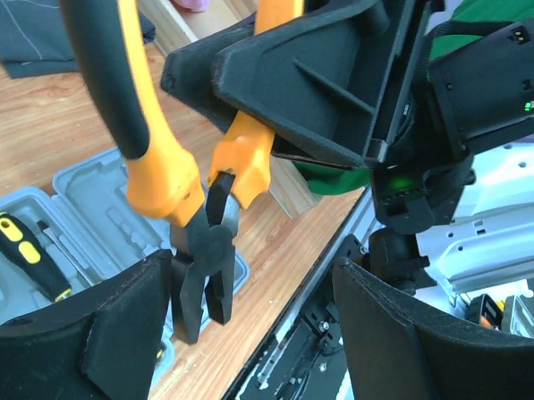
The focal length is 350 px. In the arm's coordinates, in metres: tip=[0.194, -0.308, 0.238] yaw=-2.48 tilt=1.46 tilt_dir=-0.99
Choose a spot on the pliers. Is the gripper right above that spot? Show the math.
Pliers: at (169, 179)
Spot straight below the gripper: (104, 346)
Offset right in the image ≈ -0.053 m (as if seen from straight overhead; perspective puts the point's pixel right of the landing spot)
Offset up in the image ≈ -0.003 m
Image right, in the arm's axes = (cos(yaw), sin(yaw)) = (cos(-2.48), sin(-2.48)) = (-0.789, -0.614)
Image up, in the arm's axes = (-sin(yaw), cos(yaw)) = (0.614, -0.789)
Move = offset right × image right + offset up × image up = -0.053 × (-0.789, -0.614) + (-0.003) × (0.614, -0.789) = (0.040, 0.035) m
Target = tip + move = (0.194, -0.308) + (0.040, 0.035) = (0.234, -0.273) m
Length of the move = √(0.040² + 0.035²) = 0.053 m
Lined up (within 0.02 m)? 0.053 ≥ 0.02, so no
